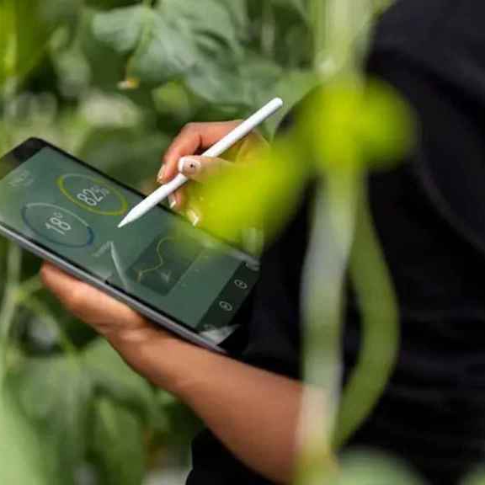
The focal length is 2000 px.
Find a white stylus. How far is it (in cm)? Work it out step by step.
Position in the image: (212, 151)
Edges: (119, 226), (283, 101)
Apparent span = sqrt((283 - 119)^2 + (226 - 101)^2) = 206 px
Actual span: about 16.0 cm
Depth = focal length * actual span / apparent span = 2000 * 16.0 / 206 = 155.3 cm
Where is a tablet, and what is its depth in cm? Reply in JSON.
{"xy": [109, 252], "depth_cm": 159.3}
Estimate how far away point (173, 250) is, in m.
1.63
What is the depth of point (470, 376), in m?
1.37
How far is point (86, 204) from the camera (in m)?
1.61
